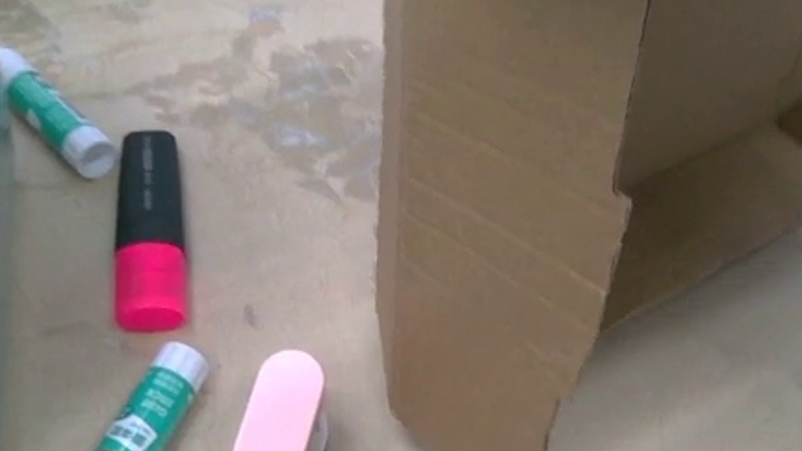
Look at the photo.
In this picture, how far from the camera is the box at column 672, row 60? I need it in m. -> ~0.326 m
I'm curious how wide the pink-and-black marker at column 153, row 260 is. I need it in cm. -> ~2.6 cm
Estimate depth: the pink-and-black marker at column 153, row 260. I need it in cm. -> ~30.9 cm
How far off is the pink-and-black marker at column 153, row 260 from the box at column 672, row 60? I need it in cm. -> ~22.5 cm
